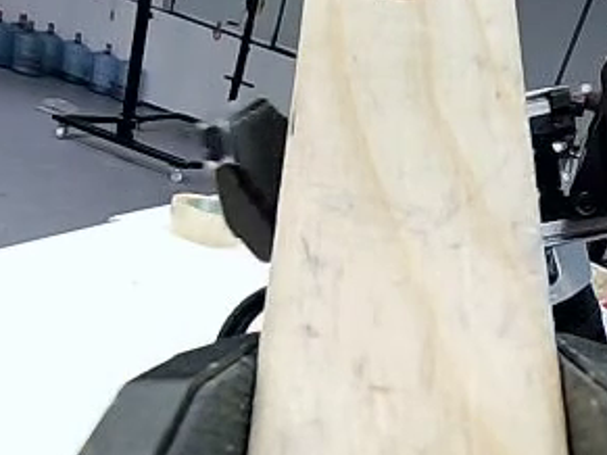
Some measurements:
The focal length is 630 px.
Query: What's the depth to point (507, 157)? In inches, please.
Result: Roughly 3.7 in.
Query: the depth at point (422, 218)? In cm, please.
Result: Roughly 9.1 cm.
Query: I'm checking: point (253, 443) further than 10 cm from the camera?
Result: No.
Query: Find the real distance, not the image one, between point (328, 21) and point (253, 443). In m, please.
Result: Roughly 0.070 m.
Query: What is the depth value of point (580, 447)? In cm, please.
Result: Roughly 6.7 cm.
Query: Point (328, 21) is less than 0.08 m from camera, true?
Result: No.
